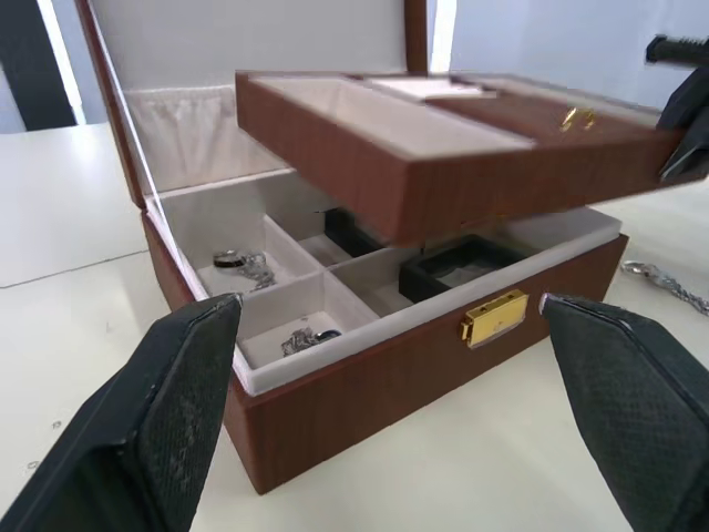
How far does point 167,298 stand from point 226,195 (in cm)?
7.3

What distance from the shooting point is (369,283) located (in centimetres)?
27.0

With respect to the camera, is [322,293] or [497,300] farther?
[322,293]

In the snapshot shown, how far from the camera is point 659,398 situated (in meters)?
0.06

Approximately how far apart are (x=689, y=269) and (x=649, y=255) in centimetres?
2.7

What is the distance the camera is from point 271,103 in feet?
0.67

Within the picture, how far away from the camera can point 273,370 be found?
0.470 feet

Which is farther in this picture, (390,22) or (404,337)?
(390,22)

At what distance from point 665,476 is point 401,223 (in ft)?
0.29

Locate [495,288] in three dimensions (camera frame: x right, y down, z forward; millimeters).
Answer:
(62, 11, 196)

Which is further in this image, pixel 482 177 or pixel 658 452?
pixel 482 177

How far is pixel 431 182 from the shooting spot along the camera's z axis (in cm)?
13.3

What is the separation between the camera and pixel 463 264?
29.4 cm

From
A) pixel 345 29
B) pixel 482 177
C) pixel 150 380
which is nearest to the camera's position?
pixel 150 380

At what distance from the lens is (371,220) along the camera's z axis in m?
0.15

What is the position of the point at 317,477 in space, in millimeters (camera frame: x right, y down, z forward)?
(-16, 86, 175)

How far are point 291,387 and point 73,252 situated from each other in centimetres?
25.7

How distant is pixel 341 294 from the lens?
0.767 feet

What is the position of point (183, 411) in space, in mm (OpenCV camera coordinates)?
(-27, 23, 68)

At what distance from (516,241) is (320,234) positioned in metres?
0.14

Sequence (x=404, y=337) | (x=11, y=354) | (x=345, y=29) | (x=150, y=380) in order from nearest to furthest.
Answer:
(x=150, y=380), (x=404, y=337), (x=11, y=354), (x=345, y=29)

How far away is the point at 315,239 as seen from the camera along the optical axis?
1.085 feet

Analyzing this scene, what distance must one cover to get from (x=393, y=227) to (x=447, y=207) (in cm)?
1.9
